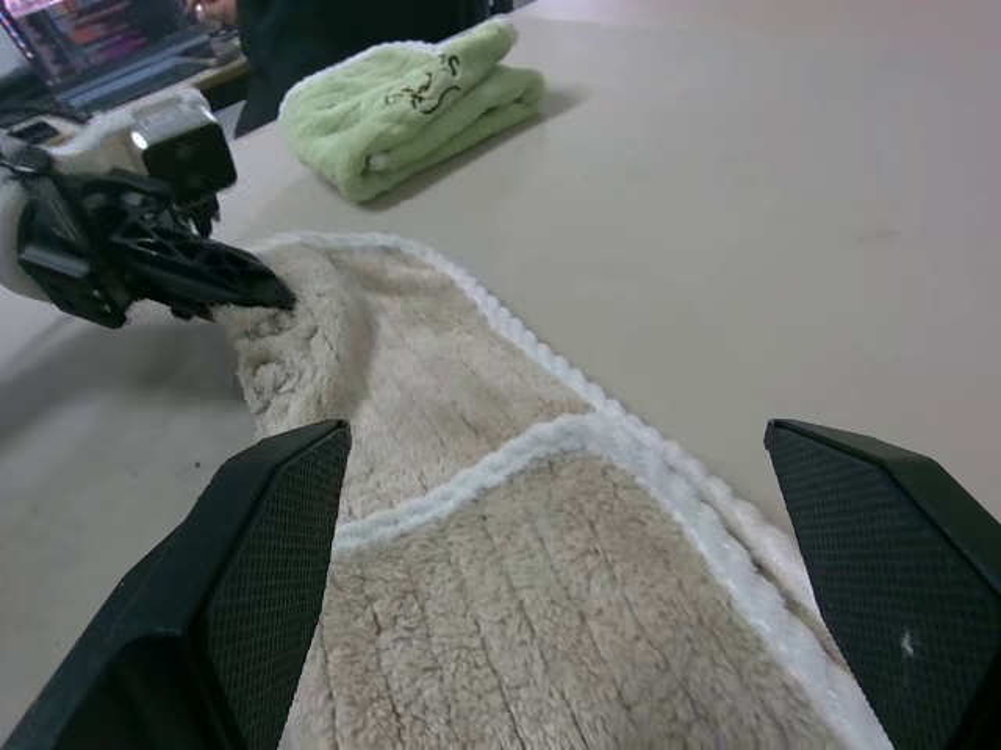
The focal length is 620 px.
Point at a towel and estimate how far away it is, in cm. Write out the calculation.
Location: (377, 117)
Edges: (301, 157), (503, 56)
Span in the image = sqrt((503 - 301)^2 + (157 - 56)^2) = 226 px
True span: about 15.0 cm
Depth = focal length * true span / span in the image = 620 * 15.0 / 226 = 41.2 cm
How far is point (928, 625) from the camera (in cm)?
6.5
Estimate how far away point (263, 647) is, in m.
0.07
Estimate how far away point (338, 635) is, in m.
0.14
